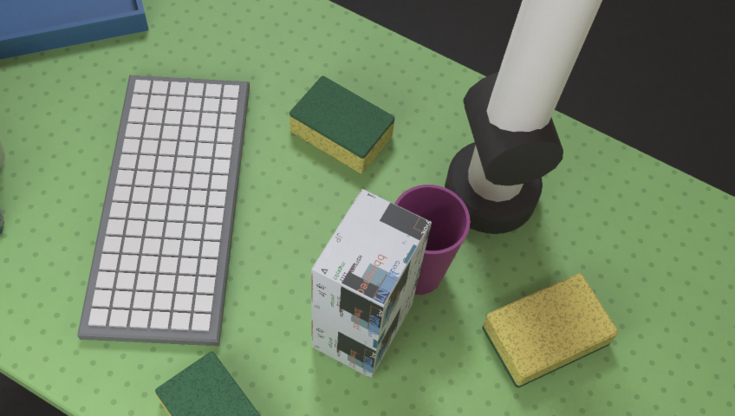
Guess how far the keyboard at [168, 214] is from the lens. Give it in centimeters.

90.0 cm.

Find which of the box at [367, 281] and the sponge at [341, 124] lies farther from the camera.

The sponge.

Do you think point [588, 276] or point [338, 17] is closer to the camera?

Point [588, 276].

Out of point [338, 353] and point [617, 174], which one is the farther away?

Point [617, 174].

